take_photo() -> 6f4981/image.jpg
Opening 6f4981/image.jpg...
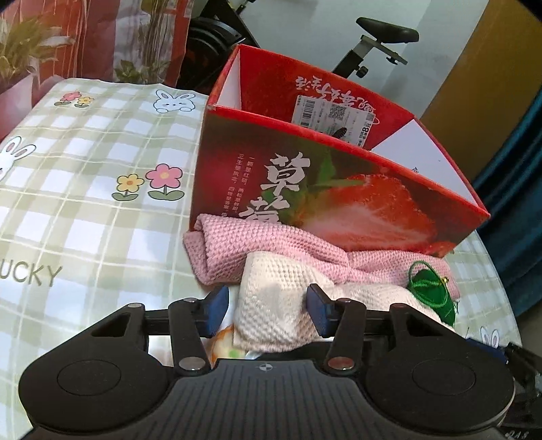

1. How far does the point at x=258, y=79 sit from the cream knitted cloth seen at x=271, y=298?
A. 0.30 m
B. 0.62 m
A. 0.30 m
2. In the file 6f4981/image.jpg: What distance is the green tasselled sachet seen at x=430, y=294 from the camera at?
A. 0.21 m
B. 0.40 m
A. 0.21 m
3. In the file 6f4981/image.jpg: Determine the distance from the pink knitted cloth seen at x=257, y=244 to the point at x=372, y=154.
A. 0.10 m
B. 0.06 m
A. 0.10 m
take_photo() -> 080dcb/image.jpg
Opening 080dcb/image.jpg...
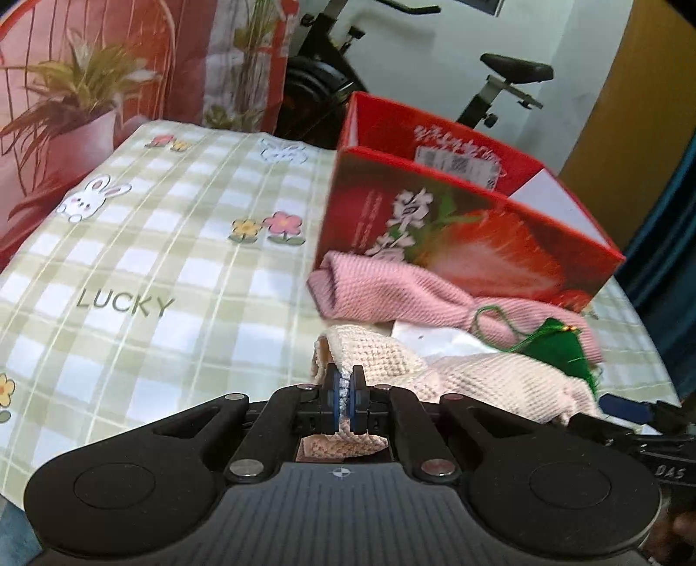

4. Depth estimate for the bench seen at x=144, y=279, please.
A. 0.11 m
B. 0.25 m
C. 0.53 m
B. 0.25 m
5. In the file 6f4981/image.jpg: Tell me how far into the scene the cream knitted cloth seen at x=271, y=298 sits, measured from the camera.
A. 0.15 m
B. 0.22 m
A. 0.15 m
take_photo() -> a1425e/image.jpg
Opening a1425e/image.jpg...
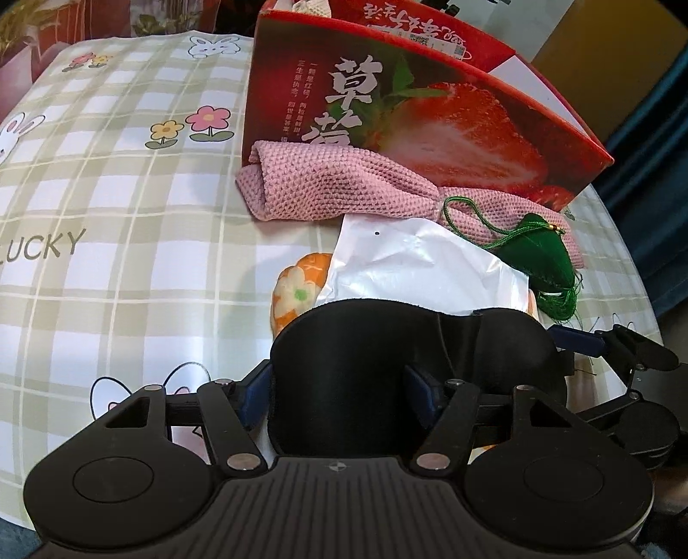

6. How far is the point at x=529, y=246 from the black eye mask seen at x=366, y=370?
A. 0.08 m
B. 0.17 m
B. 0.17 m
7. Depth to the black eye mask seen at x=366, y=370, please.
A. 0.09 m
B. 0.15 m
B. 0.15 m
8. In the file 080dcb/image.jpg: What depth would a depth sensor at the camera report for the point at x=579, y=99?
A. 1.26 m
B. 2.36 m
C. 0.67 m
C. 0.67 m
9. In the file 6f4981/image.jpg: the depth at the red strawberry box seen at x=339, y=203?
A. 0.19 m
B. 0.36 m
A. 0.19 m
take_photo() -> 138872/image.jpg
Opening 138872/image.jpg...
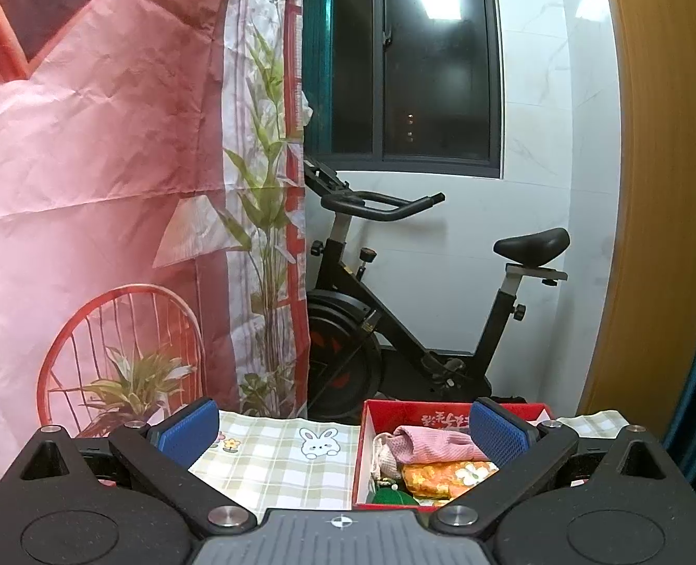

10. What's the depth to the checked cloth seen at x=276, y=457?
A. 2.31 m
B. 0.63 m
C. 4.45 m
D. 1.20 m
B. 0.63 m
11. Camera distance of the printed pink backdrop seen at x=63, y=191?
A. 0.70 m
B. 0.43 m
B. 0.43 m
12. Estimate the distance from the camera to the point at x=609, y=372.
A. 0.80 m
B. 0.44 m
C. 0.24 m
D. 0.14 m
A. 0.80 m
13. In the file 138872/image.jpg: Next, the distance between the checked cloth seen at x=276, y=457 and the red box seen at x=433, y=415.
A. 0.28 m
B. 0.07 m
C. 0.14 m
A. 0.28 m
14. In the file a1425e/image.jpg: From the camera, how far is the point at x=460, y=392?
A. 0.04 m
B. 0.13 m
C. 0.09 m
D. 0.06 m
C. 0.09 m
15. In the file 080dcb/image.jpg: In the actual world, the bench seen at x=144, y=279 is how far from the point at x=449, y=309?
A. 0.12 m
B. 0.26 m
B. 0.26 m
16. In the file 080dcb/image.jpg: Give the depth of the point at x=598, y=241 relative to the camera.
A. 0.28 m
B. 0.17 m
A. 0.28 m
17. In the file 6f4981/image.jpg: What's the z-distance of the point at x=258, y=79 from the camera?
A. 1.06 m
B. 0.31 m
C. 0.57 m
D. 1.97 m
B. 0.31 m
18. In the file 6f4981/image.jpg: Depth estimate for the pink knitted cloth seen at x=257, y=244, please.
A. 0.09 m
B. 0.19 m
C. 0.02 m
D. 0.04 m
B. 0.19 m
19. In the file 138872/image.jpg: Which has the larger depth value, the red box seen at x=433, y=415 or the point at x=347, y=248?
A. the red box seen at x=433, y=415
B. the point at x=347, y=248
B. the point at x=347, y=248
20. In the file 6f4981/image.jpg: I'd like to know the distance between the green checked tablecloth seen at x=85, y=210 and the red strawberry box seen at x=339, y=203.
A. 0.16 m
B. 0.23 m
B. 0.23 m
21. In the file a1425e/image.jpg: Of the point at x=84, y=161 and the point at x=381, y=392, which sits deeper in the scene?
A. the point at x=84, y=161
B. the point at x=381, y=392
A. the point at x=84, y=161
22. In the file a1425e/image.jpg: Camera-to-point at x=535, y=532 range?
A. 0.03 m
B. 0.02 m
A. 0.03 m
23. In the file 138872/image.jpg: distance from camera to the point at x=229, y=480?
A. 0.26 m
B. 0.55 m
B. 0.55 m
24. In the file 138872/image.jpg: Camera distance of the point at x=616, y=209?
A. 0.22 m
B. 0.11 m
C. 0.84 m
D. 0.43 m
C. 0.84 m
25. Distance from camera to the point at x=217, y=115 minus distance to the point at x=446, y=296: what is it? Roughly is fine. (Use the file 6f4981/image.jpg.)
-0.06 m.
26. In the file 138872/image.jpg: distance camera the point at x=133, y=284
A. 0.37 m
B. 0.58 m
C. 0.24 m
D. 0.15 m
B. 0.58 m
